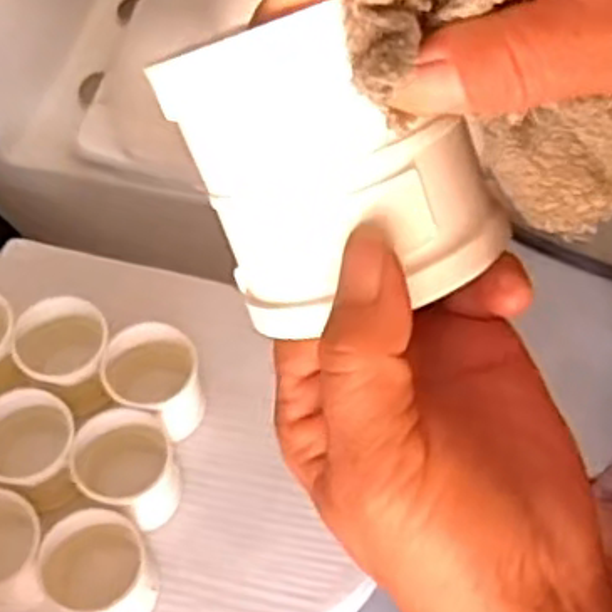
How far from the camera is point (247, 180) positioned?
26.4cm

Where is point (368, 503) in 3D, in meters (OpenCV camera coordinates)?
(0.015, 0.049, 0.240)

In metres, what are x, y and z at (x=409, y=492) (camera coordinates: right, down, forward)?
(0.026, 0.046, 0.237)

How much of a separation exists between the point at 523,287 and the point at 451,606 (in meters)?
0.086

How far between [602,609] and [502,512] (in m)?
0.051

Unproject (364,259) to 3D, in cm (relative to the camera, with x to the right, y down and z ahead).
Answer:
(1.5, -1.2, 24.6)

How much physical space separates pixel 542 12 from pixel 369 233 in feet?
0.224

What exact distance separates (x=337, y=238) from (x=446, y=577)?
0.302ft

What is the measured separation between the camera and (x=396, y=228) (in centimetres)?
25.4

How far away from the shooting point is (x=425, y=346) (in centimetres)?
28.9

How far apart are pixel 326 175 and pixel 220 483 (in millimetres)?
684

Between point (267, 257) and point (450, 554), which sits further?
point (267, 257)

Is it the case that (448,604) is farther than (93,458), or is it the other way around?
(93,458)

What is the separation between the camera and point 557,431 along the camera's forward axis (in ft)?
0.915

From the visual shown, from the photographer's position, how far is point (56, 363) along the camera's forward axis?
94.5 centimetres

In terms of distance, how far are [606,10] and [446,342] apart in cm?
11.2

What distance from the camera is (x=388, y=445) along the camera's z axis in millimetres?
236

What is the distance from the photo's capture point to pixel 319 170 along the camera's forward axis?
0.254m

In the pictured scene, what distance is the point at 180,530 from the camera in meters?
0.856

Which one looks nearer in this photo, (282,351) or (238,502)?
(282,351)

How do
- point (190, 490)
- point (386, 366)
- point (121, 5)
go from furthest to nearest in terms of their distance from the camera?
point (121, 5) > point (190, 490) > point (386, 366)

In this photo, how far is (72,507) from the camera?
0.861 meters

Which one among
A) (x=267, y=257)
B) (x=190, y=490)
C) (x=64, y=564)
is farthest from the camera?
(x=190, y=490)
